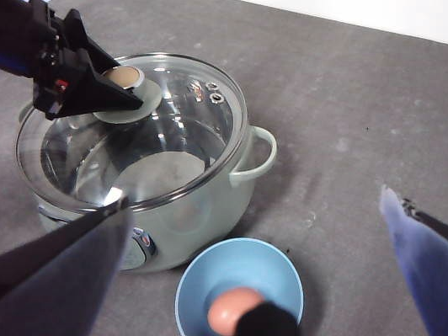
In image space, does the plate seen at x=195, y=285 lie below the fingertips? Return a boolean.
true
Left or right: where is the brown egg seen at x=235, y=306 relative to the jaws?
left
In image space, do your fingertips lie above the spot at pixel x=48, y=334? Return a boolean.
true
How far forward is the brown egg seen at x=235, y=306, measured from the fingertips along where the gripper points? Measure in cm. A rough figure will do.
17 cm
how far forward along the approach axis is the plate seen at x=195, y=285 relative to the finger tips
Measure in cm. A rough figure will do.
19 cm
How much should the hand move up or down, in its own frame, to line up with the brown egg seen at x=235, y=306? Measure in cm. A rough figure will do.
down 22 cm
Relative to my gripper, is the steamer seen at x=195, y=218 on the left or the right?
left
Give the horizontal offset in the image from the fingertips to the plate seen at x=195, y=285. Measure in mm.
left 65 mm
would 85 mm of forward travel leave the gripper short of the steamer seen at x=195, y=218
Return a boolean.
true
